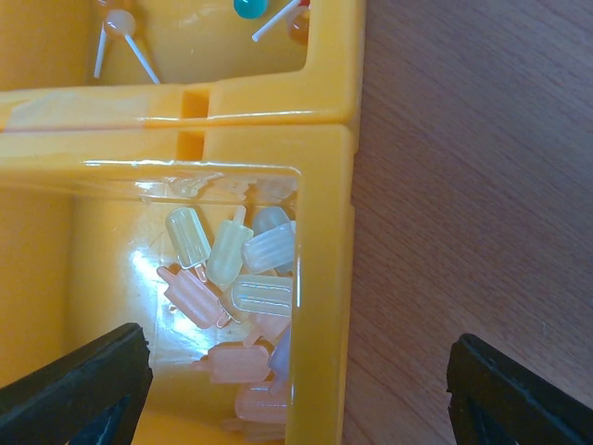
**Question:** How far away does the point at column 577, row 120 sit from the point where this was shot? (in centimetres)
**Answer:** 12.5 cm

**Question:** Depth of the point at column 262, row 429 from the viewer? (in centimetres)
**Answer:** 15.0 cm

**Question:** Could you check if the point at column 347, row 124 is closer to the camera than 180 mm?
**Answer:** yes

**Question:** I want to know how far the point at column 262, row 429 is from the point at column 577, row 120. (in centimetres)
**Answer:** 16.7 cm

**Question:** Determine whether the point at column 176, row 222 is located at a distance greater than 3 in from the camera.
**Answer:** yes

